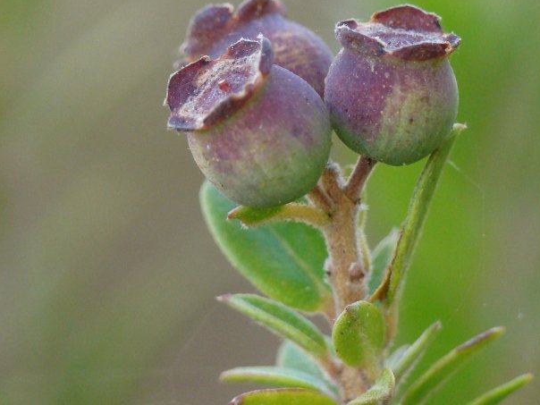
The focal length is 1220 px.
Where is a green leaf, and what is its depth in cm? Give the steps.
Pixel: (414, 225)
Edge pixels: (391, 336), (455, 123)
Apparent span = √((455 − 391)² + (336 − 123)²) = 222 px
Actual span ≈ 1.2 cm
Depth = focal length × actual span / apparent span = 1220 × 1.2 / 222 = 6.6 cm
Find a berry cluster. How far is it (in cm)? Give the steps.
Pixel: (307, 95)
Edge pixels: (171, 111), (455, 81)
Apparent span = √((455 − 171)² + (111 − 81)²) = 286 px
Actual span ≈ 1.5 cm
Depth = focal length × actual span / apparent span = 1220 × 1.5 / 286 = 6.4 cm
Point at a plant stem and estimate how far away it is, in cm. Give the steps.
Pixel: (344, 254)
Edge pixels: (335, 164), (351, 399)
Apparent span = √((351 − 335)² + (399 − 164)²) = 236 px
Actual span ≈ 1.3 cm
Depth = focal length × actual span / apparent span = 1220 × 1.3 / 236 = 6.7 cm
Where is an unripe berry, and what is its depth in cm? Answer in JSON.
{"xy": [251, 124], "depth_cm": 6.0}
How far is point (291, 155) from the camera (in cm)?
6.1
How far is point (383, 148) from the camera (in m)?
0.063
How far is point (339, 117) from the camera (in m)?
0.064
